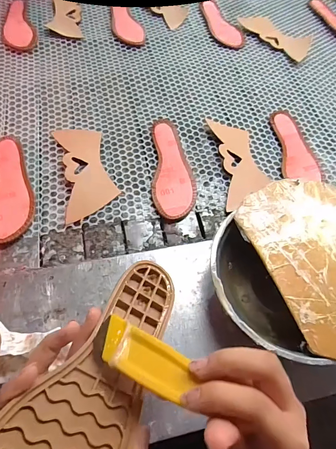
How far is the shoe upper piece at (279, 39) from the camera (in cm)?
79.4
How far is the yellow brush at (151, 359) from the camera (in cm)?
22.0
